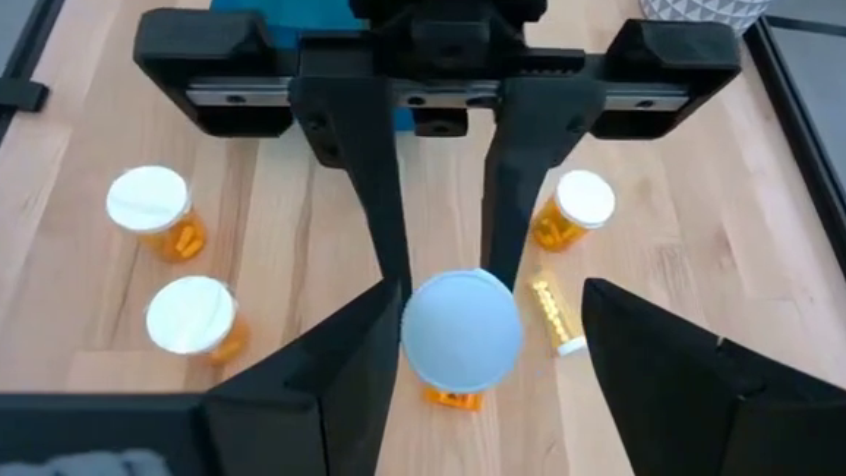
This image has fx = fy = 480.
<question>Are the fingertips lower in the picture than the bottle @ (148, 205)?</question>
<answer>Yes.</answer>
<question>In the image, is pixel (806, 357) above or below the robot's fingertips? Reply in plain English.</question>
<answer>Pixel (806, 357) appears below the robot's fingertips in the image.</answer>
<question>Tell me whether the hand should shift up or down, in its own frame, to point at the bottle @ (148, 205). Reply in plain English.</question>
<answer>To aim directly at the bottle @ (148, 205), the end effector must shift, in its own frame, down.</answer>
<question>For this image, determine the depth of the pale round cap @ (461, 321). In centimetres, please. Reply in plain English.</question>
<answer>From the lens, the pale round cap @ (461, 321) is about 10.3 cm away.</answer>
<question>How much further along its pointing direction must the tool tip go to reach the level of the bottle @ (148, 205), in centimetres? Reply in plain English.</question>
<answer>The approach-axis offset between the TCP and the bottle @ (148, 205) is 17.5 cm.</answer>
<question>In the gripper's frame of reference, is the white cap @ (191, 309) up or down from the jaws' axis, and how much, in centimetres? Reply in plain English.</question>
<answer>In the gripper's own frame, the white cap @ (191, 309)'s up/down displacement from the approach line is 8.8 cm down.</answer>
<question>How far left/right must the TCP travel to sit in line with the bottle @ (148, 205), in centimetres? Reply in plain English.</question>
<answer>Centering the tool tip on the bottle @ (148, 205) calls for a sideways translation of 19.2 cm left.</answer>
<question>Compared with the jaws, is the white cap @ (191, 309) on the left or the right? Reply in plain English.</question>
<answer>In the photo, the white cap @ (191, 309) is found to the left of the gripper.</answer>
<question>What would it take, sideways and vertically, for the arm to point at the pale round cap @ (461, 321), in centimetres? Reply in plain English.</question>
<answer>For a straight-on approach to the pale round cap @ (461, 321), shift the end effector 0.7 cm left and 0.2 cm down.</answer>
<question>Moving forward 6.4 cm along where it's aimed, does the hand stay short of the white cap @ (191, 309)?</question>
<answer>yes</answer>
